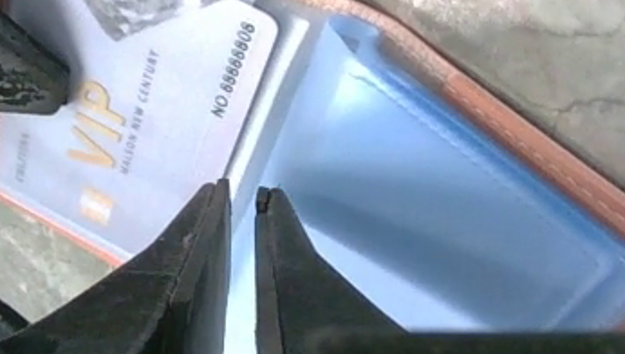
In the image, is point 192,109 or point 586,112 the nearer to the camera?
point 586,112

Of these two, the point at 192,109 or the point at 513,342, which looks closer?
the point at 513,342

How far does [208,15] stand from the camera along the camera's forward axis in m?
0.145

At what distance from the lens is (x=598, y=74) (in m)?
0.124

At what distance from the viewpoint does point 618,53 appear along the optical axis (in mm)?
120

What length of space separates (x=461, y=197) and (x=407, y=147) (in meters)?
0.013

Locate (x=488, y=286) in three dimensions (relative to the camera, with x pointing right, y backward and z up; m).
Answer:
(0.031, -0.144, -0.019)

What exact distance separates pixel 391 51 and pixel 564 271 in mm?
48

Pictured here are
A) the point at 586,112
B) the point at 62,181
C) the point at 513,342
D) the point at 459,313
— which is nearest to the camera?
the point at 513,342

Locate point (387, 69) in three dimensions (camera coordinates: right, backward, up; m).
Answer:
(0.013, -0.139, 0.019)

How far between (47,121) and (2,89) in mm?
20

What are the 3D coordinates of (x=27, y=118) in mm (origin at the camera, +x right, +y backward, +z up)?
(-65, -176, 13)

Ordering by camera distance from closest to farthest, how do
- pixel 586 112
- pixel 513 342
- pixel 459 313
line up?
pixel 513 342
pixel 586 112
pixel 459 313

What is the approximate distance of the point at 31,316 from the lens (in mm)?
287

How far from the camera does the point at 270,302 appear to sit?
92 millimetres

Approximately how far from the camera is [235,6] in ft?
0.466

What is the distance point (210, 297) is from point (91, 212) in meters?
0.090

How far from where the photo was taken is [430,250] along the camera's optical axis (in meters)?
0.147

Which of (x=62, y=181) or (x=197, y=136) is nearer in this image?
(x=197, y=136)

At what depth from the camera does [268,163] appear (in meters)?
0.159

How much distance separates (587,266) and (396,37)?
5.0cm

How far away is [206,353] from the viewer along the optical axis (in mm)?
103

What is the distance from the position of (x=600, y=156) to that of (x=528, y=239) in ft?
0.061
